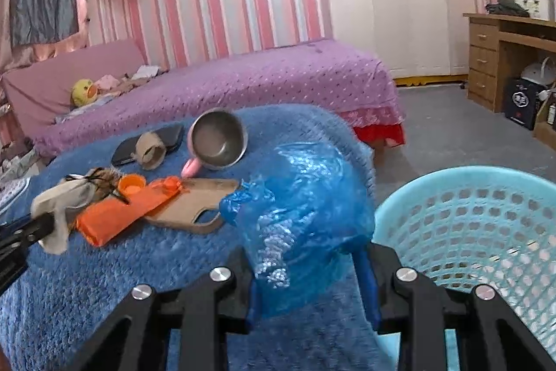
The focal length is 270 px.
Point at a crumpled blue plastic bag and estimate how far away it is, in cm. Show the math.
Position in the image: (306, 199)
Edge pixels: (242, 241), (373, 206)
Span in pixels = √((373 − 242)² + (241 − 206)²) = 136 px
Actual span ≈ 5.0 cm
Depth = focal length × actual span / span in pixels = 270 × 5.0 / 136 = 9.9 cm
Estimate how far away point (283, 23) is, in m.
2.697
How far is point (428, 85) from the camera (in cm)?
241.5
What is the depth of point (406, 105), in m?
2.000
